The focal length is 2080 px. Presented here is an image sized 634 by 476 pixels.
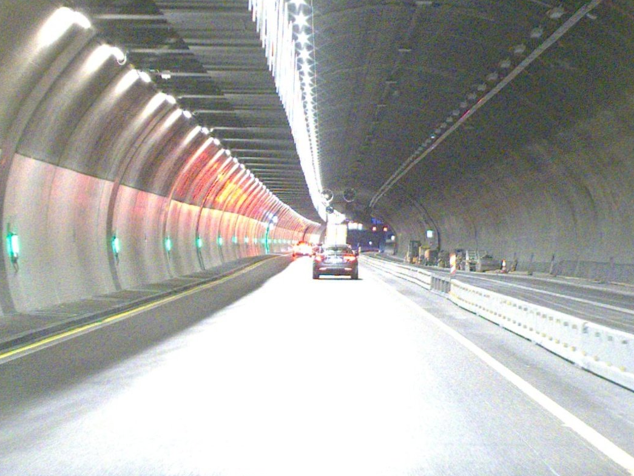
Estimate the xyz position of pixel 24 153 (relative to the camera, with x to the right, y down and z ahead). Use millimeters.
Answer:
(-5307, -1529, 37913)

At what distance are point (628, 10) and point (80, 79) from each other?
15.7 m

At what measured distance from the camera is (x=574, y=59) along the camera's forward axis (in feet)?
204

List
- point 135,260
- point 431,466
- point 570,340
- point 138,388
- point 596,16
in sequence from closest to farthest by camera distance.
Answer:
1. point 431,466
2. point 138,388
3. point 570,340
4. point 596,16
5. point 135,260

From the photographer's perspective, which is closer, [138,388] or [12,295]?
[138,388]

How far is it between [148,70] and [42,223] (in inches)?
246

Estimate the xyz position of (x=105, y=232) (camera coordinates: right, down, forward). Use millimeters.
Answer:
(-5368, -125, 52822)

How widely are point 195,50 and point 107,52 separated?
8.75 feet

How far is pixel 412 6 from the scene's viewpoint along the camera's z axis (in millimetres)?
59059

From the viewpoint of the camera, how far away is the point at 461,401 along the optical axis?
19.5m

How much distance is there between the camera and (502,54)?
2730 inches

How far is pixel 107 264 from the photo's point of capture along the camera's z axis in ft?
171

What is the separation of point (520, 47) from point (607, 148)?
34.4 feet

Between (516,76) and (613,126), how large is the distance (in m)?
4.37

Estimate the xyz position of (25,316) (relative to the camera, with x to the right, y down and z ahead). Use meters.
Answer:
(-4.99, 1.33, 35.74)

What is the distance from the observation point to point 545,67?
66.9 meters

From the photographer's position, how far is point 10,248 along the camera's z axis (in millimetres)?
37599

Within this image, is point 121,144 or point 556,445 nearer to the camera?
point 556,445

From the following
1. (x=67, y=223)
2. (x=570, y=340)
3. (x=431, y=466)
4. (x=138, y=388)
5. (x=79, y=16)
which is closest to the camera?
(x=431, y=466)

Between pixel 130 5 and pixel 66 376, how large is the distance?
12.8 meters

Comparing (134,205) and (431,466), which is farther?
(134,205)

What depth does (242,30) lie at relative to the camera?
1508 inches

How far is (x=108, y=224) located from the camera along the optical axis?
53455 mm
